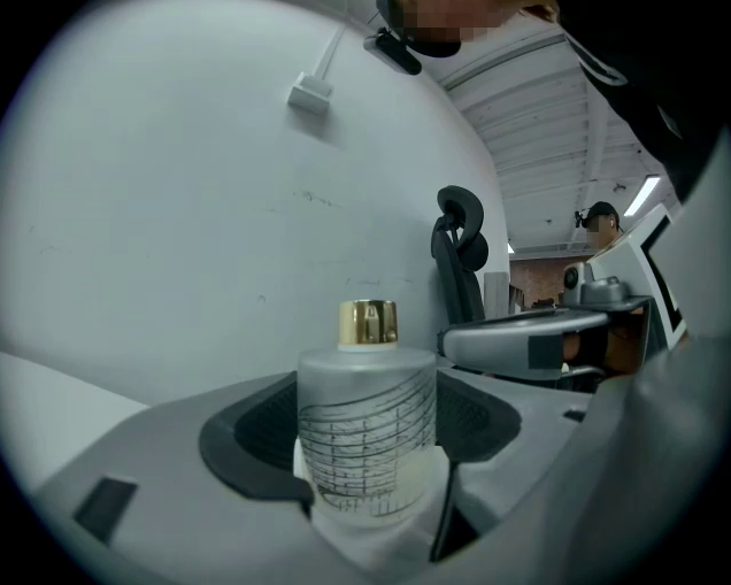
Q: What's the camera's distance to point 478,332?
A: about 0.104 m
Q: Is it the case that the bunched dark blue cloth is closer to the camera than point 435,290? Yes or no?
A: bunched dark blue cloth not visible
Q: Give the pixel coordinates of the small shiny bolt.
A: not in the image
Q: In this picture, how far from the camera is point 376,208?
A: about 0.360 m
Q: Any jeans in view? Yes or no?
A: no
